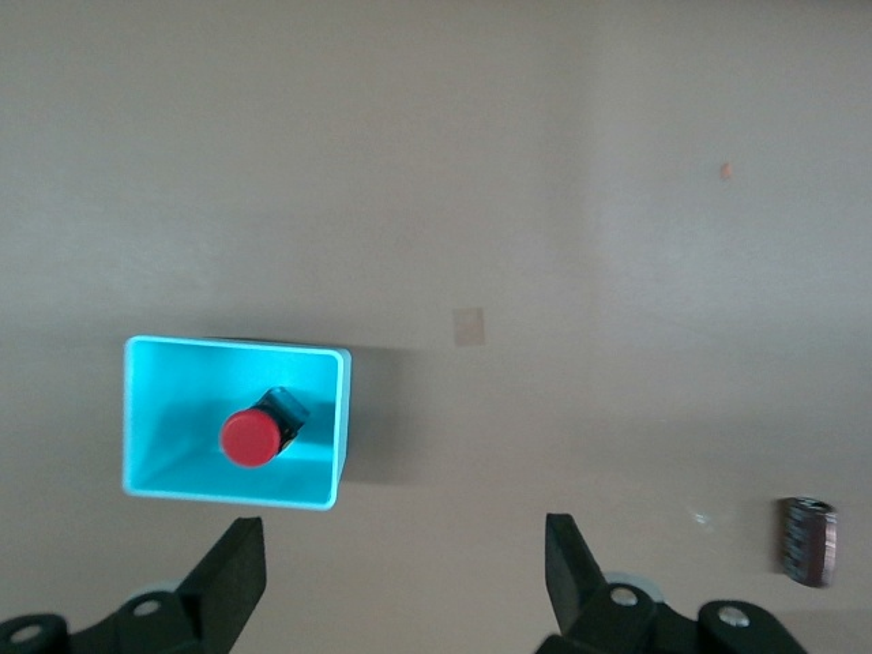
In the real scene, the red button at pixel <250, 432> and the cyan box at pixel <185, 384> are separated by 100 mm, point to point.
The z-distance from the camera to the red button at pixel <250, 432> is 336 mm.
